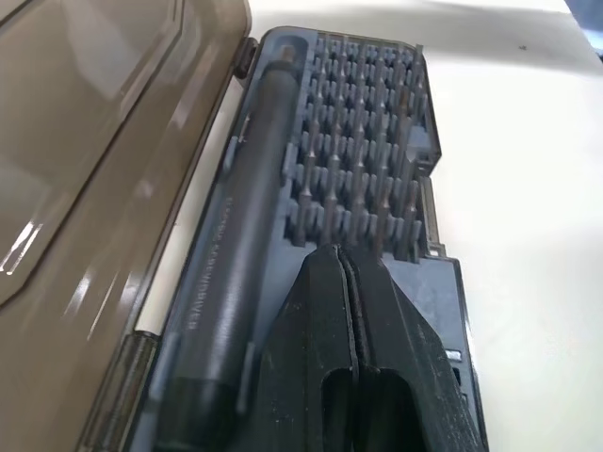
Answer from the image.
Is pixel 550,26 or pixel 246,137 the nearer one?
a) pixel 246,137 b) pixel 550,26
a) pixel 246,137
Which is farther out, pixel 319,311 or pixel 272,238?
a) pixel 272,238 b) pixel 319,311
a) pixel 272,238
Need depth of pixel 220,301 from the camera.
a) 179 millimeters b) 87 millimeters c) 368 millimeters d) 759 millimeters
b) 87 millimeters
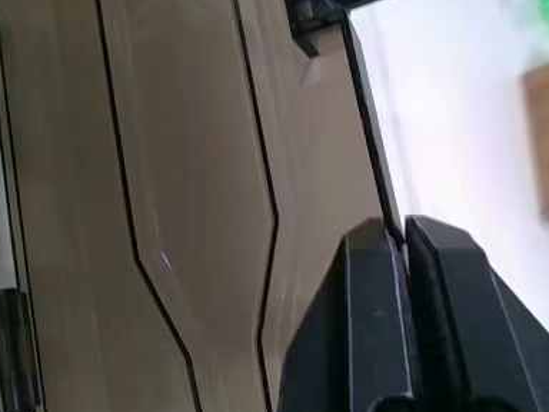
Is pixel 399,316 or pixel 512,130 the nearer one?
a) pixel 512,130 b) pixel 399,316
b) pixel 399,316
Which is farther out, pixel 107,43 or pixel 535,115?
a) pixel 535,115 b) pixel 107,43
a) pixel 535,115
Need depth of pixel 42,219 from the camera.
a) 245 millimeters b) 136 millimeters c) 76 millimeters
b) 136 millimeters
